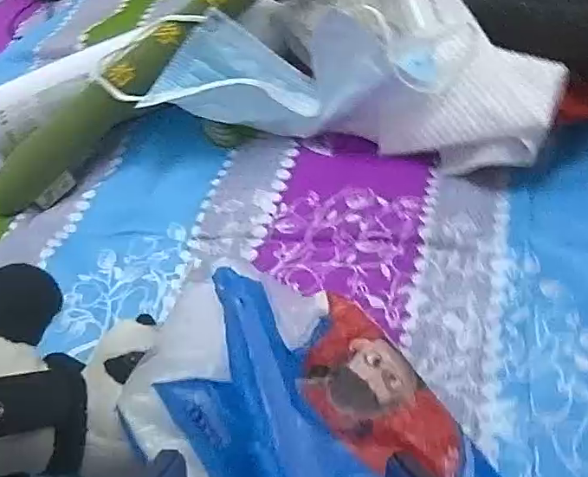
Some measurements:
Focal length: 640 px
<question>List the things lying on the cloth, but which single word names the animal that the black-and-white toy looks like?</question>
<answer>Panda</answer>
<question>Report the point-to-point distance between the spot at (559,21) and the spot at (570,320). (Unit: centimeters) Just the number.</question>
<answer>16.3</answer>
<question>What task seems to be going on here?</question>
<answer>A gripper seems to be reaching for or handling a plastic packet on a patterned cloth.</answer>
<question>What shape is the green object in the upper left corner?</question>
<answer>Long and rounded, like a tube</answer>
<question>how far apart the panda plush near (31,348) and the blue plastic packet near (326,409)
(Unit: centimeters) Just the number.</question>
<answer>12.8</answer>
